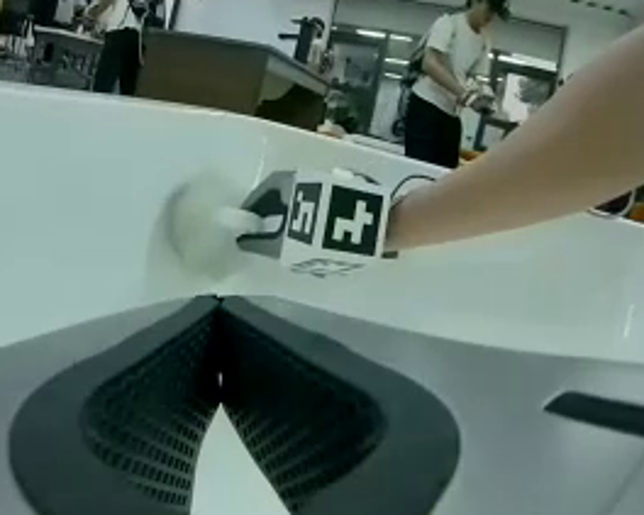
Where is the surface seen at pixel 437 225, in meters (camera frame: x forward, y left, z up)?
(0.351, -0.105, 0.025)

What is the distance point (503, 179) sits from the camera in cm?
31.0

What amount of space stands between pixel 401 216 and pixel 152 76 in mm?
985

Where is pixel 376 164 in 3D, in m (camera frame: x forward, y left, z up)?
(0.502, -0.077, 0.120)

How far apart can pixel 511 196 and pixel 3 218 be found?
0.388 m

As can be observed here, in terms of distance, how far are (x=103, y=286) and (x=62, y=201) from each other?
10.2 cm

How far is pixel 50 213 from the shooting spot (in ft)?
0.753

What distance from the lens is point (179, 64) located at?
929 millimetres

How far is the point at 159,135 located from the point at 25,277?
17.5 centimetres

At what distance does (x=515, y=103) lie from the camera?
183.53 inches

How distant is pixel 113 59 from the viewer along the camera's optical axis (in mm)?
1908

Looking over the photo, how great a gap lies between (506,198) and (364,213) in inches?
4.70

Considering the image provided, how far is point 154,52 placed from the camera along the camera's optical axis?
3.051 feet

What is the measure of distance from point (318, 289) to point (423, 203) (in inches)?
8.68

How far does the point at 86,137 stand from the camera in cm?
23.6

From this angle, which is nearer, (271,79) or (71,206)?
(71,206)

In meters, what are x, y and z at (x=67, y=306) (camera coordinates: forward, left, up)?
(0.279, 0.208, -0.056)

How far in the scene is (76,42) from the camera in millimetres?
1968

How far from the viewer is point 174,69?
94.1 centimetres
